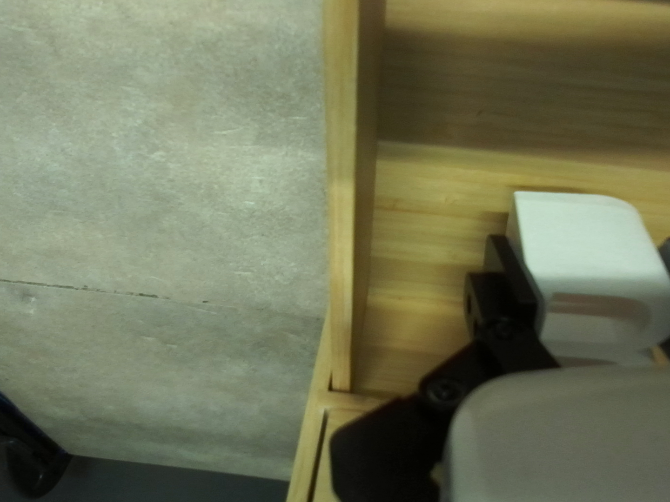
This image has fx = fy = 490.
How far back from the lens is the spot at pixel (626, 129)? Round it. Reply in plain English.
The camera is 0.16 m from the spot at pixel (626, 129).
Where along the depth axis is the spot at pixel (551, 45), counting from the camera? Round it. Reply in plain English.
Around 0.14 m.
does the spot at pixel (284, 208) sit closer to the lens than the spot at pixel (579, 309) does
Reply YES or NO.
NO
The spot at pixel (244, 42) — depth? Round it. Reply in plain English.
Close to 0.17 m.
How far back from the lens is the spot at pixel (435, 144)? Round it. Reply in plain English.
About 0.17 m from the camera.
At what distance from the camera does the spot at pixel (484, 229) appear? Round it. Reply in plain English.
It's 0.19 m away.
